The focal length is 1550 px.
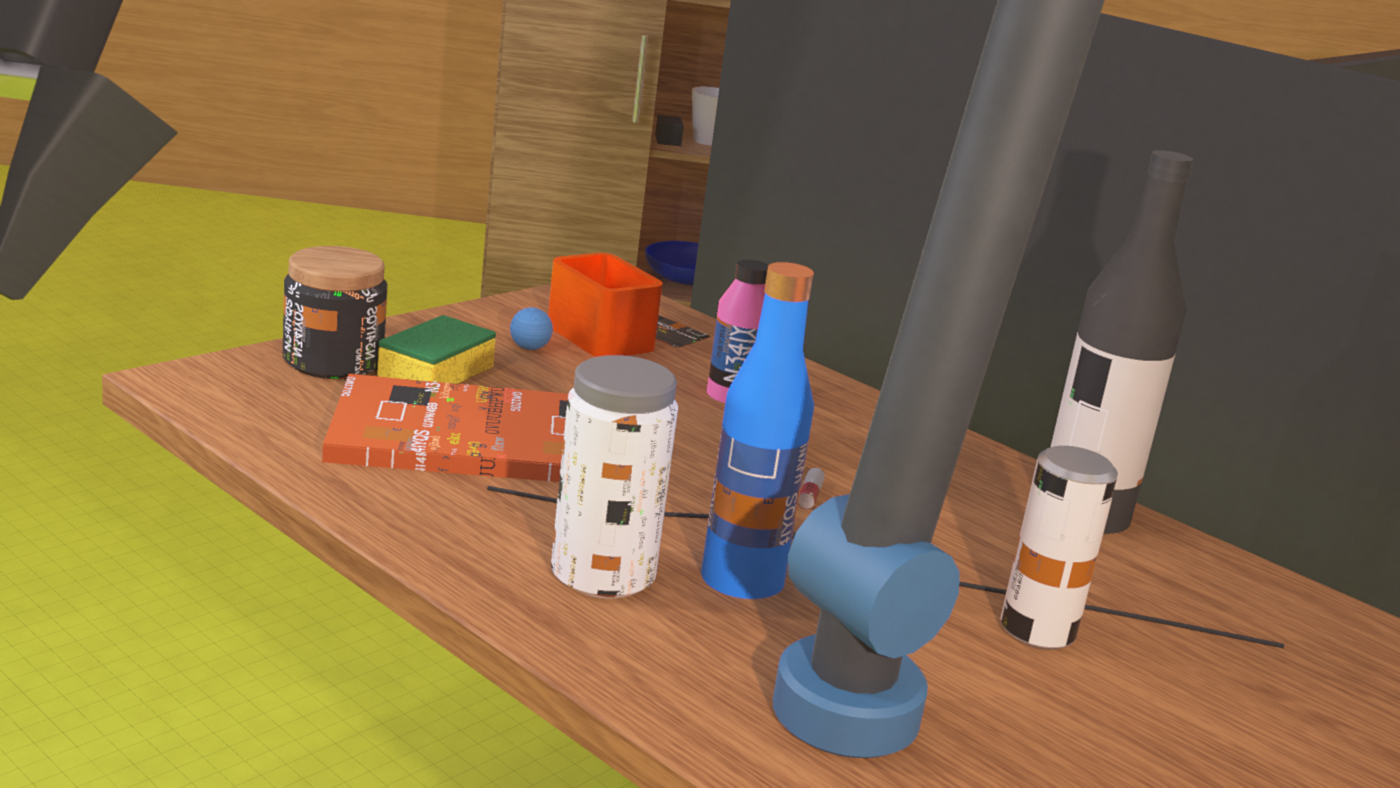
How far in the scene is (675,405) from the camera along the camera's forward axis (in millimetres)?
1028

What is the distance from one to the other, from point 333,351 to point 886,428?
61.0cm

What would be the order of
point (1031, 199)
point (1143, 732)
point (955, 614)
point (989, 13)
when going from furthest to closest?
point (989, 13), point (955, 614), point (1143, 732), point (1031, 199)

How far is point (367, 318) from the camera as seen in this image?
131.9 centimetres

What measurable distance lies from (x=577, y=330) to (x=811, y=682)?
2.046 ft

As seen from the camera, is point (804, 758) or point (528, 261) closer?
point (804, 758)

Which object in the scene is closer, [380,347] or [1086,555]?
[1086,555]

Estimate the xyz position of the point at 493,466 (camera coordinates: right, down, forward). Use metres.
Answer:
(-0.159, 0.056, 1.195)

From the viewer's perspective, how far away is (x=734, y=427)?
1.036 metres

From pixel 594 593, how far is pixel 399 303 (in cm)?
244.1

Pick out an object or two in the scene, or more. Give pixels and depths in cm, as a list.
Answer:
- jar (334, 311): 130.1 cm
- bottle (736, 325): 136.4 cm

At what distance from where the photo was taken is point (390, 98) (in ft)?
12.721

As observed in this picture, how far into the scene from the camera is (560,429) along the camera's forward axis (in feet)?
4.126

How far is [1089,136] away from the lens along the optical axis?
4.717 feet

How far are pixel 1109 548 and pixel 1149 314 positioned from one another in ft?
0.620

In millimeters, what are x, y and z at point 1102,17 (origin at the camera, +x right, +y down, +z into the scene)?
(365, -342, 1405)

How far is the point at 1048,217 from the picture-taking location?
1.484m

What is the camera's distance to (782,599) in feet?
3.543
